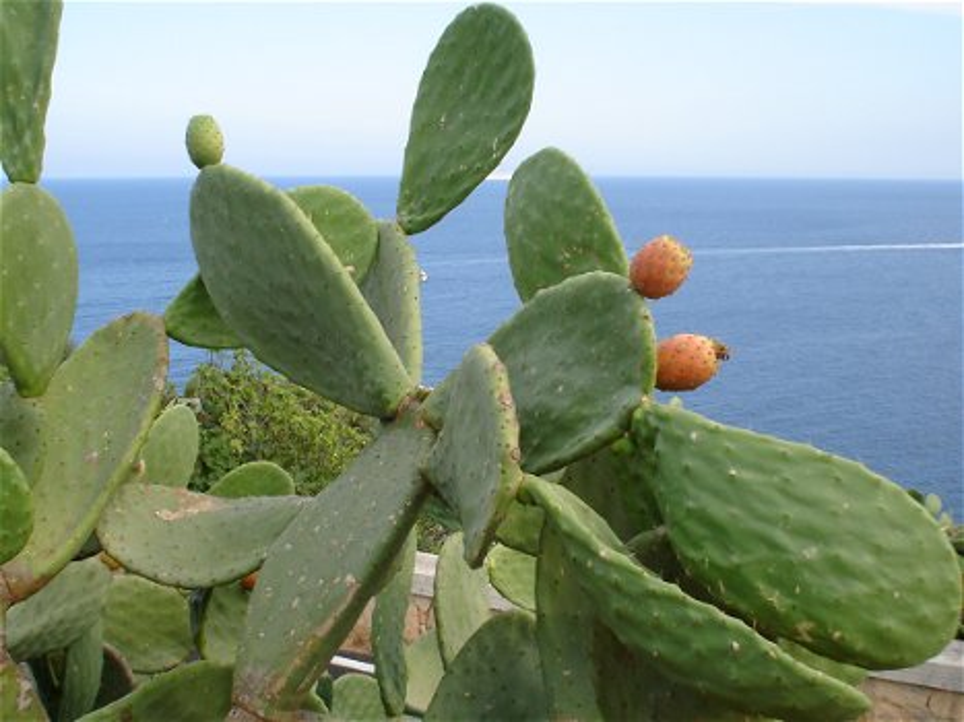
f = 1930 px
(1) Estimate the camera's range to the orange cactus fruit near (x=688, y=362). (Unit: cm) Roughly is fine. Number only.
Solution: 205
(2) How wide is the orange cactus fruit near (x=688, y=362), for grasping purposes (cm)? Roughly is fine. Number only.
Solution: 6
